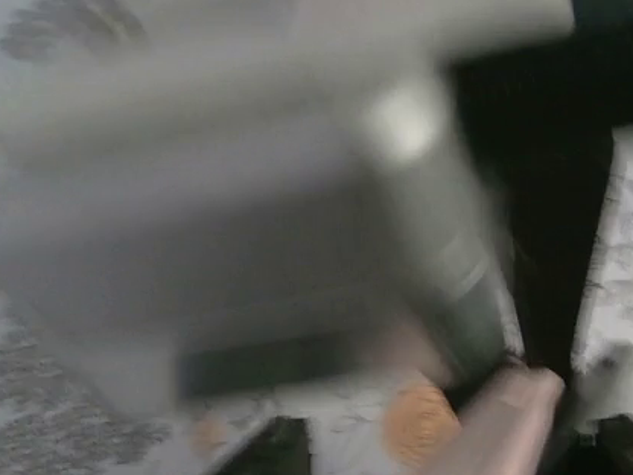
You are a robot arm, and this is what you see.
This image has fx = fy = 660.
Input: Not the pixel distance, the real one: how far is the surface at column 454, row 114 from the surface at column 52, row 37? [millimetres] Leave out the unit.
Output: 432
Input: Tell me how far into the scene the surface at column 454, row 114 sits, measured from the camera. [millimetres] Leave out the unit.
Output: 48
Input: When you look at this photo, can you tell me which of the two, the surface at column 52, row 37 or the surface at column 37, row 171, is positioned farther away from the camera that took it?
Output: surface at column 52, row 37
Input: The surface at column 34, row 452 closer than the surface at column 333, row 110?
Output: no
